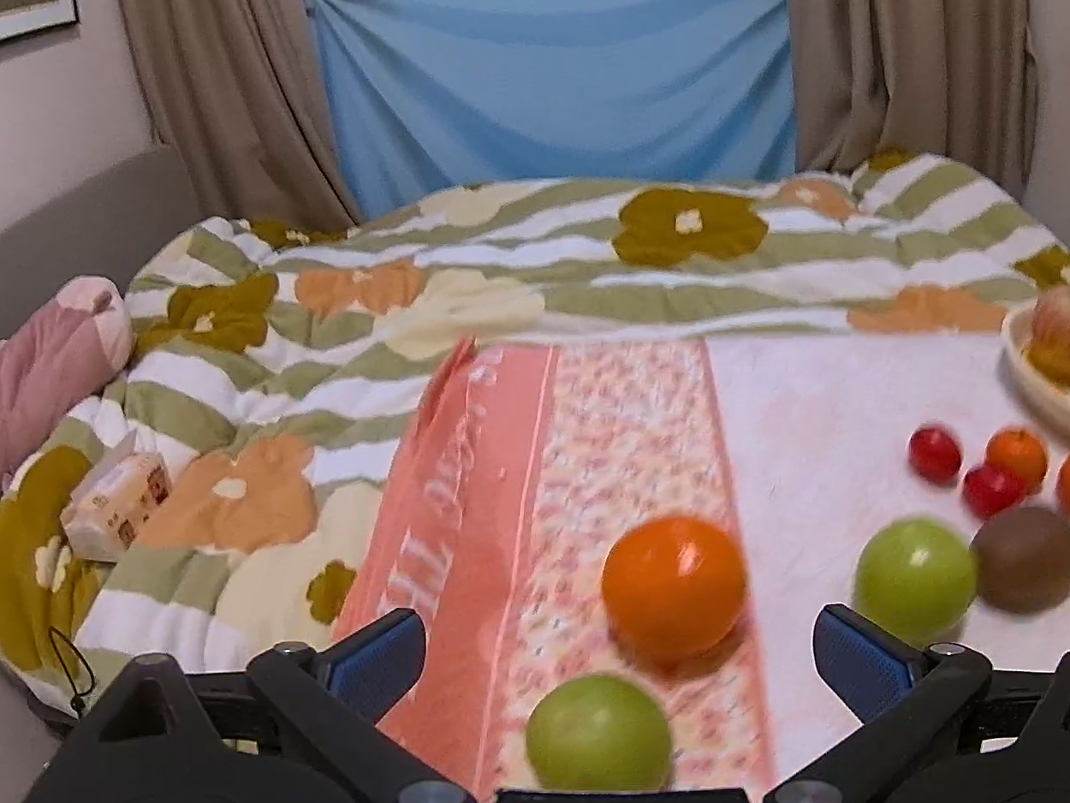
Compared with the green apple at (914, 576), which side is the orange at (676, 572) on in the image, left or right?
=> Left
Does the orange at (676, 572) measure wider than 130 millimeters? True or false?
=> False
